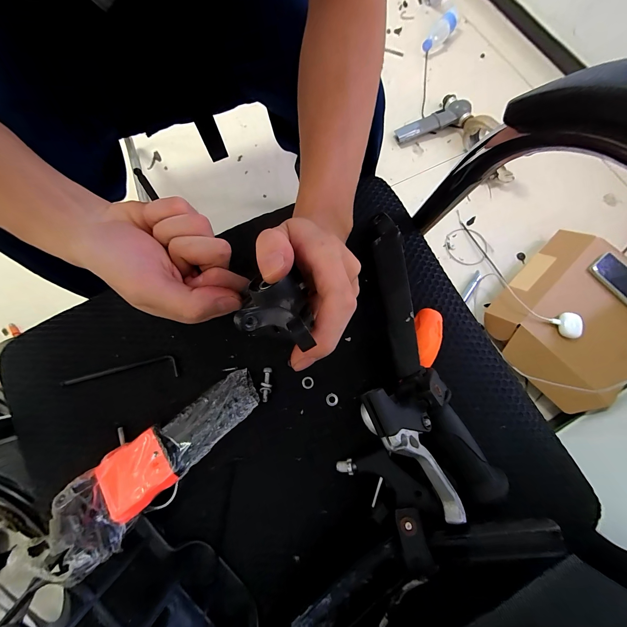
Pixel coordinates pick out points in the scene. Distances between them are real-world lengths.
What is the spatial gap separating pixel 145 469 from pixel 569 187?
1282mm

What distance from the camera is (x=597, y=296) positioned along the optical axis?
0.69 meters

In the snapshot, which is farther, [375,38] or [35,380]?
[35,380]

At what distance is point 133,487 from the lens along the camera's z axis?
21.7cm

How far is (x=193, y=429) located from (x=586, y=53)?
1.53 meters

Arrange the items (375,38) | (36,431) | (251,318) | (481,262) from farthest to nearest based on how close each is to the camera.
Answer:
(481,262) → (36,431) → (375,38) → (251,318)

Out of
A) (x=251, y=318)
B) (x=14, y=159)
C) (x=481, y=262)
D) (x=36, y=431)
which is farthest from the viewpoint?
(x=481, y=262)

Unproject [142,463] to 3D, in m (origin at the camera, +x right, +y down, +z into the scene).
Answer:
(-0.143, 0.125, 0.226)

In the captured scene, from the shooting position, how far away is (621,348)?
65.2 centimetres

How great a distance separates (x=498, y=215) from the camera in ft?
2.80

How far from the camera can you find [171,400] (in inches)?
10.51

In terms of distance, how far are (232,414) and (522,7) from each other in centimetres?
163.1

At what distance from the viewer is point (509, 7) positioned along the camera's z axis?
3.302 ft

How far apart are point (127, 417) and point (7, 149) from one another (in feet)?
0.79

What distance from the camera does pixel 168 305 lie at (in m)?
0.17

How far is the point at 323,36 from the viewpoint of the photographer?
0.22 metres

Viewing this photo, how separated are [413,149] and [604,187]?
65.3cm

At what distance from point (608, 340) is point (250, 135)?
117.2cm

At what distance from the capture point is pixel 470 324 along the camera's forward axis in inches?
11.42

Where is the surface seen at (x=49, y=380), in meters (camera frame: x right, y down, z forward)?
(-0.260, 0.066, 0.267)

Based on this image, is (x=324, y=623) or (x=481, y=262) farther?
(x=481, y=262)

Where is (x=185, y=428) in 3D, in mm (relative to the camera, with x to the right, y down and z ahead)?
(-116, 104, 246)

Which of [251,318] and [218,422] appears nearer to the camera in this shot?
[251,318]
